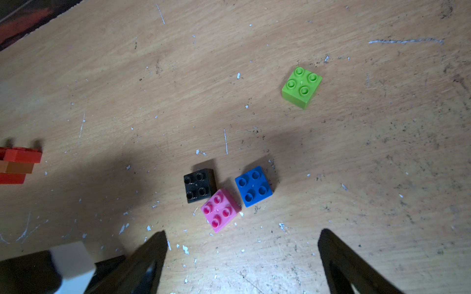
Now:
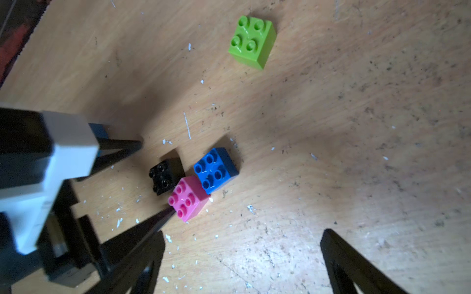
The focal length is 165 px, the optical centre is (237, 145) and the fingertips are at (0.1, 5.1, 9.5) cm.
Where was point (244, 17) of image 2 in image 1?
[301, 68]
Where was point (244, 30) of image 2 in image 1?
[299, 77]
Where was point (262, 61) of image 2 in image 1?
[307, 103]
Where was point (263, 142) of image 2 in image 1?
[300, 168]
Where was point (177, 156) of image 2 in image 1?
[211, 168]
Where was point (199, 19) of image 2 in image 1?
[251, 57]
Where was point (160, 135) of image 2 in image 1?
[194, 145]
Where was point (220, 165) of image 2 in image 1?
[263, 182]
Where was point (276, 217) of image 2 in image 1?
[307, 236]
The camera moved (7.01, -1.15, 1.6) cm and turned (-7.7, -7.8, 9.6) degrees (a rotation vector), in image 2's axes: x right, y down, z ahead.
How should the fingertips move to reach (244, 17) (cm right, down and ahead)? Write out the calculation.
In image 1: (301, 68)
Lens distortion: small
Without the rotation = (301, 68) rotated by (7.7, 7.8, -9.6) degrees = (317, 19)
Parallax in x = 317 - 244 = 73 px
Pixels from centre = 317 - 237 = 80 px
Depth = (focal length * move right - pixels from centre * move ahead) / parallax = (165 * 7.01 - 80 * 1.6) / 73 = (1156.65 - 128) / 73 = 1028.65 / 73 = 14.1 cm
Right of the camera: about 0.6 cm
Down from the camera: about -10.3 cm
From the fingertips = (right, down, depth) - fingertips = (0.6, -10.3, 14.1) - (0.1, 5.1, 9.5) = (0.5, -15.4, 4.6) cm
Between the fingers? no
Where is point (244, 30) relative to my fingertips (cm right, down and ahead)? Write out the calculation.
In image 1: (299, 77)
Lens distortion: small
Without the rotation = (299, 77) rotated by (7.7, 7.8, -9.6) degrees = (316, 31)
Parallax in x = 316 - 244 = 72 px
Pixels from centre = 316 - 237 = 79 px
Depth = (focal length * move right - pixels from centre * move ahead) / parallax = (165 * 7.01 - 79 * 1.6) / 72 = (1156.65 - 126.4) / 72 = 1030.25 / 72 = 14.3 cm
Right of the camera: about 0.6 cm
Down from the camera: about -9.3 cm
From the fingertips = (right, down, depth) - fingertips = (0.6, -9.3, 14.3) - (0.1, 5.1, 9.5) = (0.5, -14.4, 4.8) cm
Between the fingers? no
